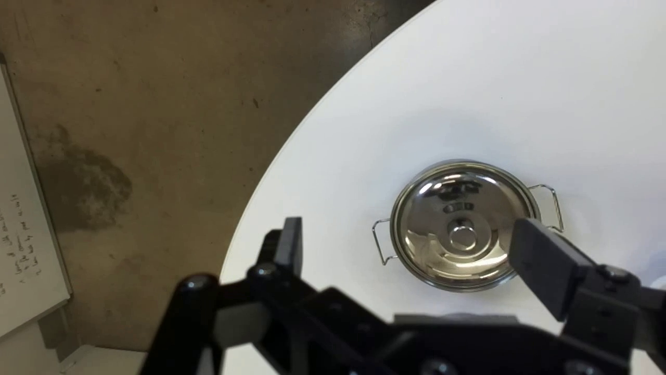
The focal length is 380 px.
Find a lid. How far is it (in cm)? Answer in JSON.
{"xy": [461, 204], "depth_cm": 27.7}
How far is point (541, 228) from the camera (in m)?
0.14
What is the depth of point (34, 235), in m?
1.53
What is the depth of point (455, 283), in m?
0.29
